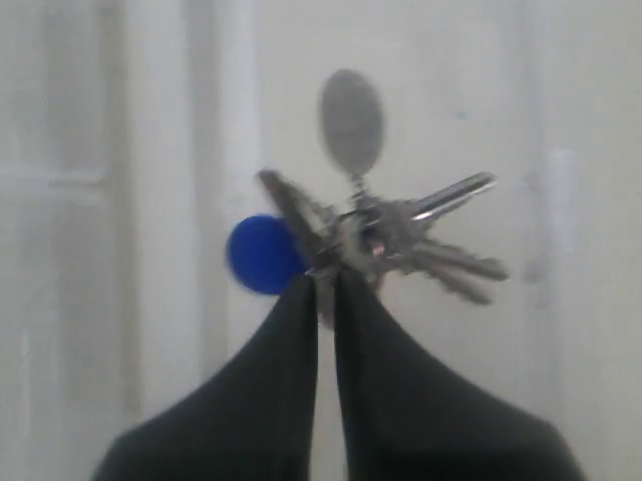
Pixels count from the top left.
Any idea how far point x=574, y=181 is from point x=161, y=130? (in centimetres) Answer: About 23.2 cm apart.
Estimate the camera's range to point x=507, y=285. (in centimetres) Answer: That's 23.7 cm.
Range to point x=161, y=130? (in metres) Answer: Roughly 0.308 m.
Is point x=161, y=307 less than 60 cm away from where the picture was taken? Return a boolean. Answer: True
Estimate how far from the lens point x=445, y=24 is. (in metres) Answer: Roughly 0.252 m from the viewpoint.
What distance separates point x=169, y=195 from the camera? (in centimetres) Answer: 30.4 cm, roughly.
